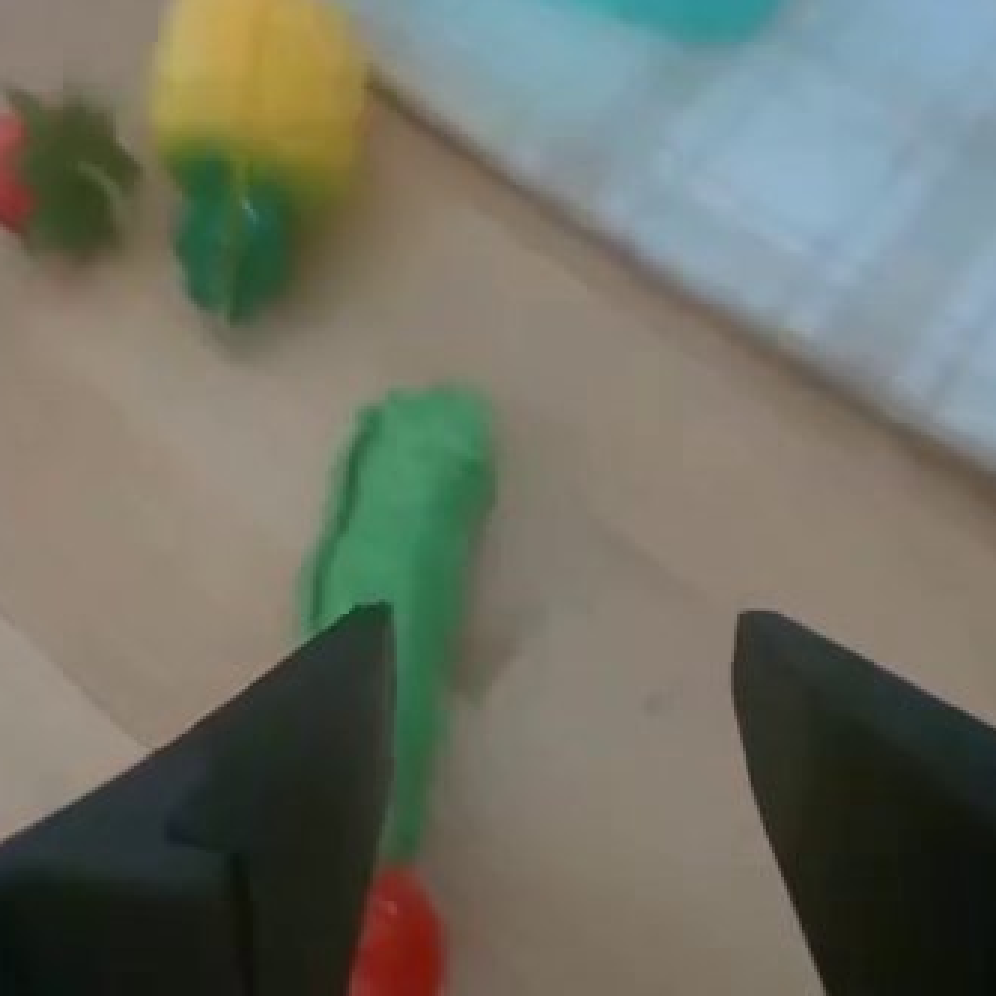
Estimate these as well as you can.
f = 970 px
Input: Please indicate whether the gripper jaws are to the right or left of the green cucumber at column 404, row 544 in the image.
Output: Right.
Input: How should the gripper move sideways to line up with the small red berry at column 389, row 946: to the left or to the right?
Output: Left.
Input: If the gripper has to avoid the small red berry at column 389, row 946, which way should it move vertically in the image, up or down?
Output: Up.
Input: Going by the picture alone, is the green cucumber at column 404, row 544 up or down from the small red berry at column 389, row 946? One word.
Output: Up.
